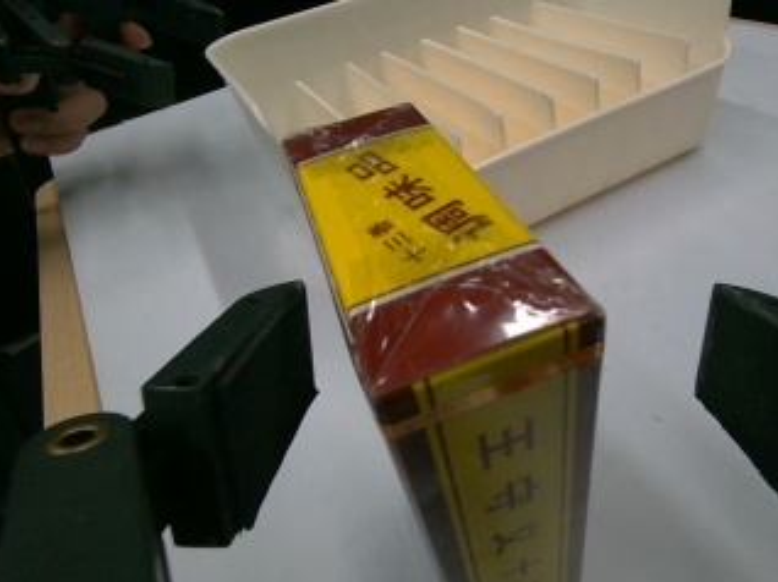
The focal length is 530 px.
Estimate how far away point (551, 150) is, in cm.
22.6
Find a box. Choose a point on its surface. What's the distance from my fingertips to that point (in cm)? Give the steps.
Where the fingertips would meet: at (501, 324), depth ≈ 11.2 cm
Box: at (456, 279), depth ≈ 5.5 cm
Forward = object depth - fingertip depth = 5.5 - 11.2 = -5.7 cm
Right of the fingertips ≈ -0.9 cm
Down from the fingertips ≈ -0.8 cm
Total distance = √(forward² + right² + down²) = √((-5.7)² + (-0.9)² + (-0.8)²) = 5.8 cm
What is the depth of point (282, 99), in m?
0.29
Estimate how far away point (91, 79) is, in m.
0.27
